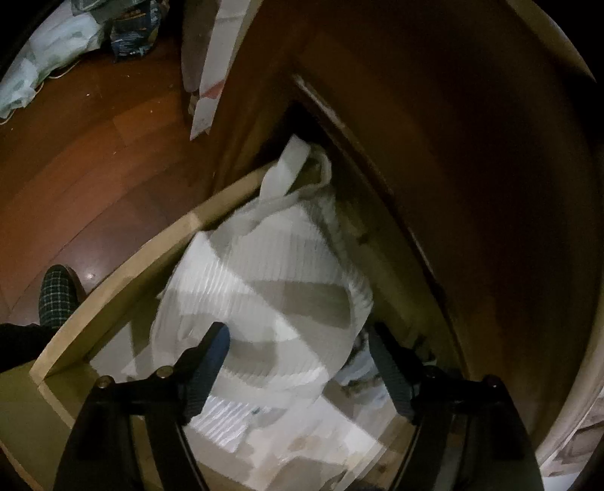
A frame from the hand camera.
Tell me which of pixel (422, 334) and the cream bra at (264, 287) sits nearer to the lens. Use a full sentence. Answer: In this photo, of pixel (422, 334) and the cream bra at (264, 287), the one closer to the camera is the cream bra at (264, 287).
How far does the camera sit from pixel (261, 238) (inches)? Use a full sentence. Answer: Pixel (261, 238) has a depth from the camera of 5.1 in.
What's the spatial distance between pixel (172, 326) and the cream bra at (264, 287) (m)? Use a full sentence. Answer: The distance from pixel (172, 326) to the cream bra at (264, 287) is 0.058 m.
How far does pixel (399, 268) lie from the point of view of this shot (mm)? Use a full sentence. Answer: From the viewpoint of this photo, pixel (399, 268) is 236 mm away.
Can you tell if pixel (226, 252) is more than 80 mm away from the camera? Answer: Yes
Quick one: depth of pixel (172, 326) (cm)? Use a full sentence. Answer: The z-distance from the camera to pixel (172, 326) is 11.4 cm.
